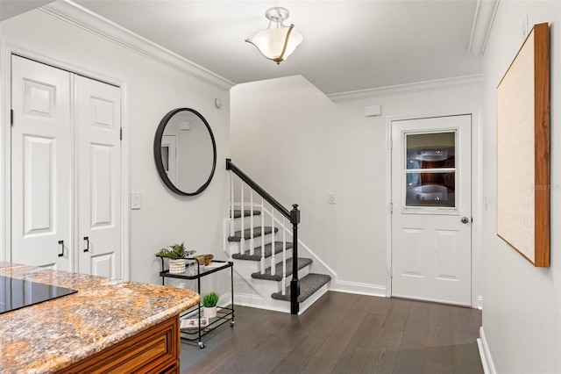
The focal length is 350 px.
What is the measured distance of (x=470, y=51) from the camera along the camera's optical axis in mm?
2875

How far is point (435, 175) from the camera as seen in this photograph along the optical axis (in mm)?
3773

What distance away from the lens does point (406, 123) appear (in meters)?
3.89

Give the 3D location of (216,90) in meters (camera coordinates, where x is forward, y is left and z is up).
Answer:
(3.64, 0.65, 0.99)

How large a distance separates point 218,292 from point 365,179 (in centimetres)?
204

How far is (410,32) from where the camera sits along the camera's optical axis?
8.32 ft

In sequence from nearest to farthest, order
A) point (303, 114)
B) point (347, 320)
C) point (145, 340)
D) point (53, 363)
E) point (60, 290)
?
point (53, 363), point (145, 340), point (60, 290), point (347, 320), point (303, 114)

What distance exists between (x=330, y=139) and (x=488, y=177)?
2088 millimetres

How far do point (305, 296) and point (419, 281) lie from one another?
1295mm

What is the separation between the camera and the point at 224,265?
3.09 m

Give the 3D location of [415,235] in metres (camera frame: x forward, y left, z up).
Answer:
(3.85, -1.47, -0.53)

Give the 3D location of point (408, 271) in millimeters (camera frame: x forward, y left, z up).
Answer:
(3893, -1402, -930)

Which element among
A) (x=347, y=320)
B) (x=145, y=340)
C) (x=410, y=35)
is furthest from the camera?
(x=347, y=320)

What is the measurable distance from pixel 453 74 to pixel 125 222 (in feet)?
10.7

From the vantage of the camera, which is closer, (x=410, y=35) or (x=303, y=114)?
(x=410, y=35)

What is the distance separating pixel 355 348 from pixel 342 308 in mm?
904

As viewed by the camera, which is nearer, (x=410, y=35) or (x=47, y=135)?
(x=47, y=135)

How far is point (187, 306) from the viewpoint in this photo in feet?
3.77

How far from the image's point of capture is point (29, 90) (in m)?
1.98

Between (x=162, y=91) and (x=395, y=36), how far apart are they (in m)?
1.88

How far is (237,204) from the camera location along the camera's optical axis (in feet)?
15.2

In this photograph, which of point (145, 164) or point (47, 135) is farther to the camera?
point (145, 164)

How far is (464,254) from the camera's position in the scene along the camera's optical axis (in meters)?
3.63
